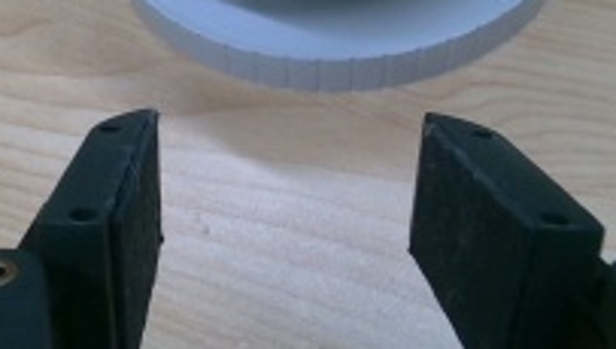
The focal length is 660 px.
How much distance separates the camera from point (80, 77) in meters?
0.218

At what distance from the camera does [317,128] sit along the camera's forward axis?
0.669 ft

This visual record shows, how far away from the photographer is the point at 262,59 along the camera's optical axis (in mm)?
205

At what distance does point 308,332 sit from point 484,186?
0.095 meters

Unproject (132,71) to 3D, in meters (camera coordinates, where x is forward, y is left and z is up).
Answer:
(0.218, 0.060, 0.035)

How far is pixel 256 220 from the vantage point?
0.617ft

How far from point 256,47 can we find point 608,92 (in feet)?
0.352

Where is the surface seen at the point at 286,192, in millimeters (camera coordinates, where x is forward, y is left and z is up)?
(193, 7, -5)

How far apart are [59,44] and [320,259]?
12.4 cm

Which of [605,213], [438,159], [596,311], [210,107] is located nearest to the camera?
[596,311]

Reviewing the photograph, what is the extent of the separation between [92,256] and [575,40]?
0.191 m

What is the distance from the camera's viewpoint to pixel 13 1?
0.239m

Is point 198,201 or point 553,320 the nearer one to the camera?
point 553,320

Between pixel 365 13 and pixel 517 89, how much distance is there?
5.2 cm

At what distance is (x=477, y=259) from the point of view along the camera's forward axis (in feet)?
0.293

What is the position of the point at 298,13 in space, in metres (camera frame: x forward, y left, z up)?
(0.211, 0.003, 0.052)

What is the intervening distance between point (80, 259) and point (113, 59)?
0.531ft

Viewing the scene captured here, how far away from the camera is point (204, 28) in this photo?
20.8 centimetres

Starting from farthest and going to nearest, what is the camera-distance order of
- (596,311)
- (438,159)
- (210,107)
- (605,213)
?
(210,107) → (605,213) → (438,159) → (596,311)

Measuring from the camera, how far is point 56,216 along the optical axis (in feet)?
0.240

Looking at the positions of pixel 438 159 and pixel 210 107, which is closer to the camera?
pixel 438 159

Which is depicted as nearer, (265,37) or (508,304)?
(508,304)

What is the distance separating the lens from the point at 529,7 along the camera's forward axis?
0.218m
